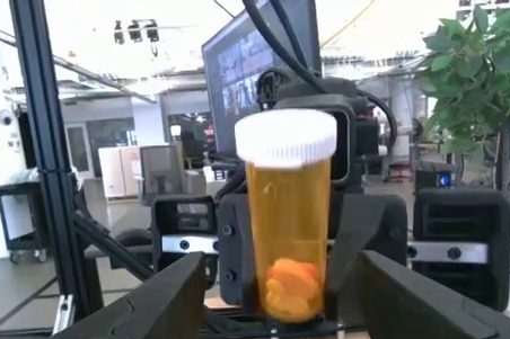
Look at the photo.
**How far must the fingertips go to be at the white cap at (284, 136)?
[A] 6.1 centimetres
[B] 4.0 centimetres
[C] 14.4 centimetres
[D] 9.4 centimetres**
B

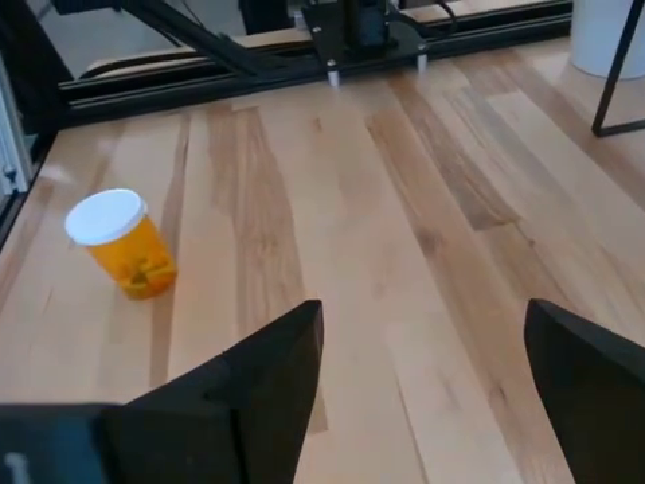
**How far must the fingertips go to be at the white cap at (104, 217)?
[A] 11.7 centimetres
[B] 24.6 centimetres**
B

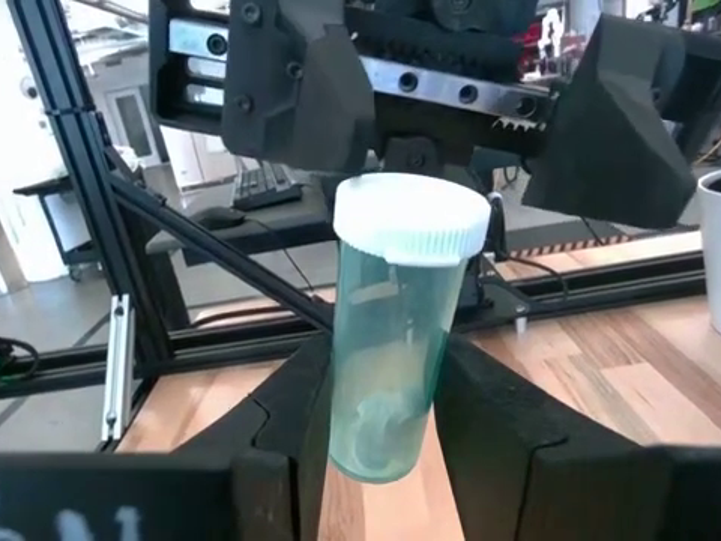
**How far must the fingertips go to be at the white cap at (410, 218)?
[A] 1.3 centimetres
[B] 2.3 centimetres
[C] 4.0 centimetres**
C

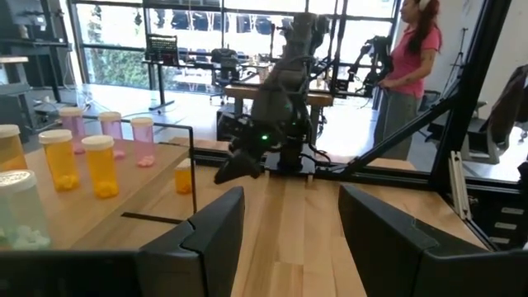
**How far must the fingertips go to be at the small bottle at (142, 124)?
[A] 27.5 centimetres
[B] 14.7 centimetres
[C] 4.2 centimetres
[D] 7.8 centimetres**
A

